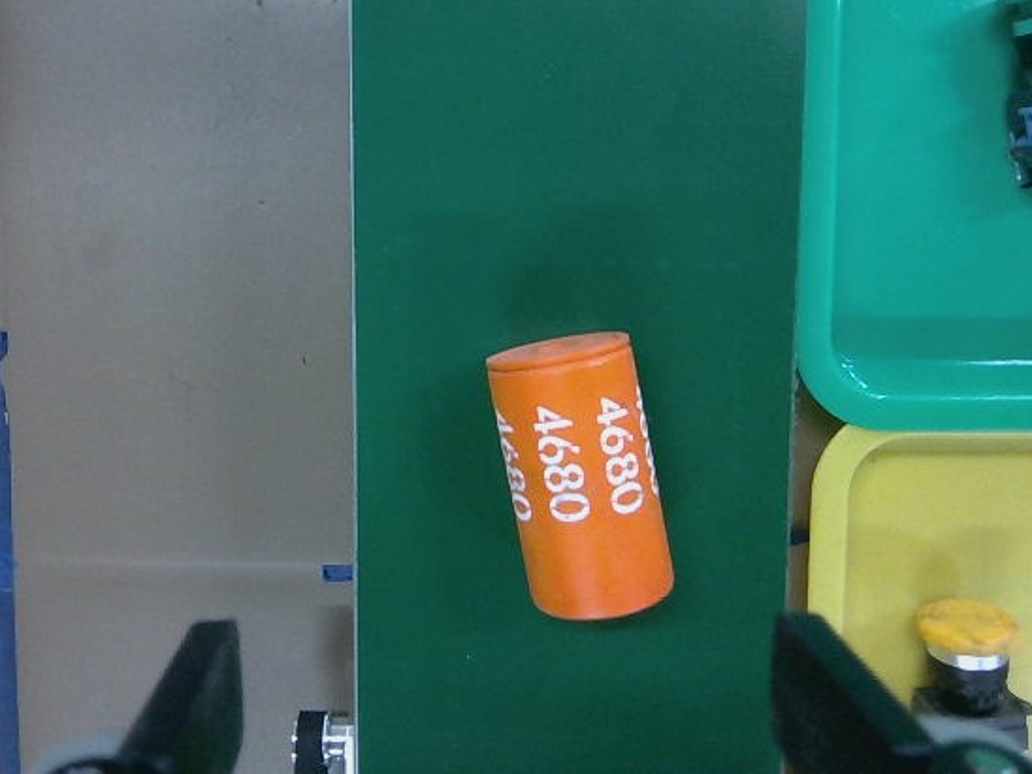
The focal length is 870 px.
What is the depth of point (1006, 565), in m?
0.367
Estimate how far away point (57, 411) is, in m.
0.367
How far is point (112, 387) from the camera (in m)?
0.365
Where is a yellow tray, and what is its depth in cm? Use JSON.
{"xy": [919, 518], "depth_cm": 36.5}
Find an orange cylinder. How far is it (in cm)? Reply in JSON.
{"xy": [565, 392], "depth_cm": 25.6}
